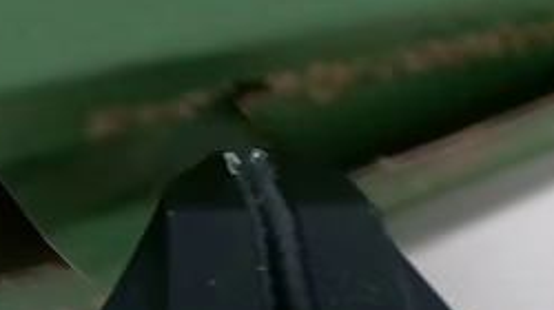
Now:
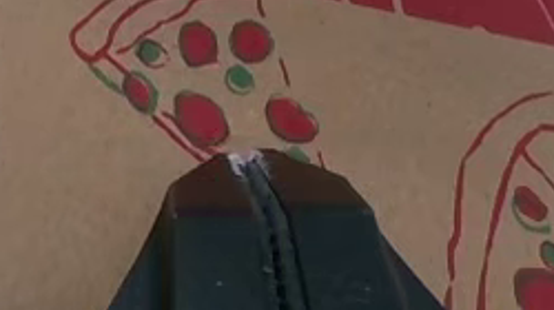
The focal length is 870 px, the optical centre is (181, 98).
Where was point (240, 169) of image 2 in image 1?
on the gripper
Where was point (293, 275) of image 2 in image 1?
on the gripper
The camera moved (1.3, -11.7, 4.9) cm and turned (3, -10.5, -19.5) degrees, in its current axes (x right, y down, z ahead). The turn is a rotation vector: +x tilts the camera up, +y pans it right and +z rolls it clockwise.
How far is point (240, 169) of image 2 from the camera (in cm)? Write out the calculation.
Match in image 1: it moves with the camera, so can't triangulate
Depth by eye ≈ 9.4 cm
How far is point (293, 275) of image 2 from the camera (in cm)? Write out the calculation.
Match in image 1: it moves with the camera, so can't triangulate
Depth by eye ≈ 7.1 cm
